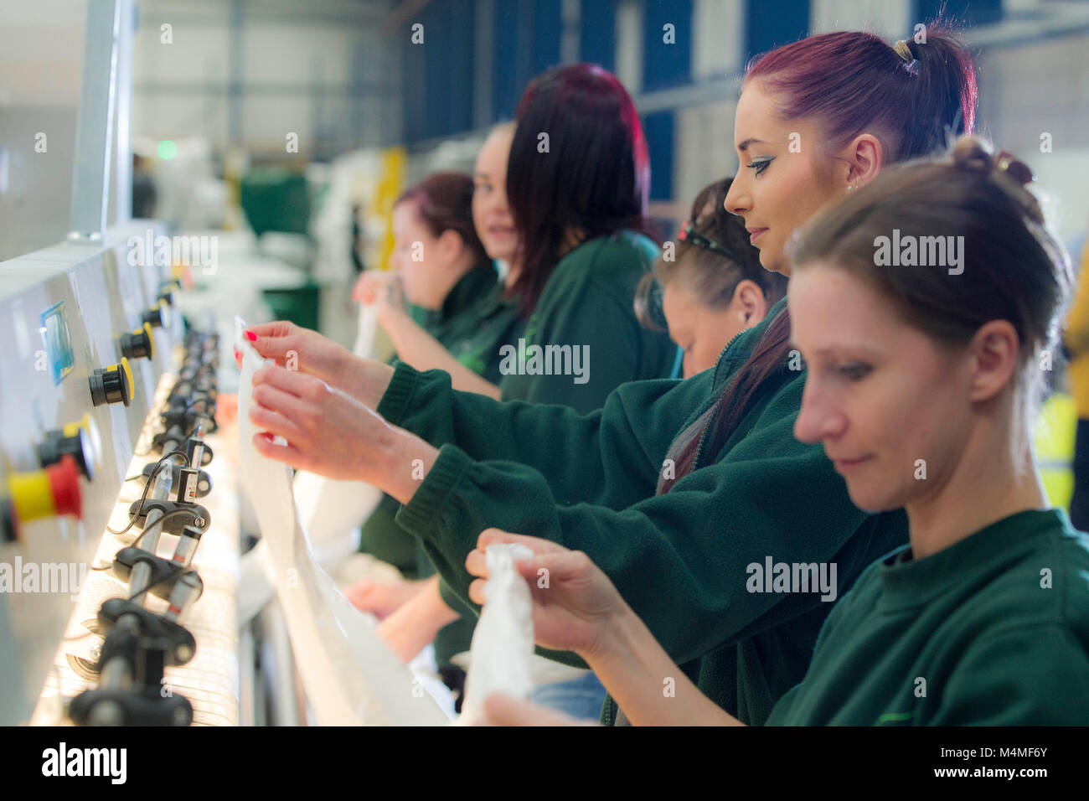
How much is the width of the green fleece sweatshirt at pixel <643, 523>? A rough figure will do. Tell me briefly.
That'd be about 0.5 m.
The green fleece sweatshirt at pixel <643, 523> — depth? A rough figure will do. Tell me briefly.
The depth is 1.4 m.
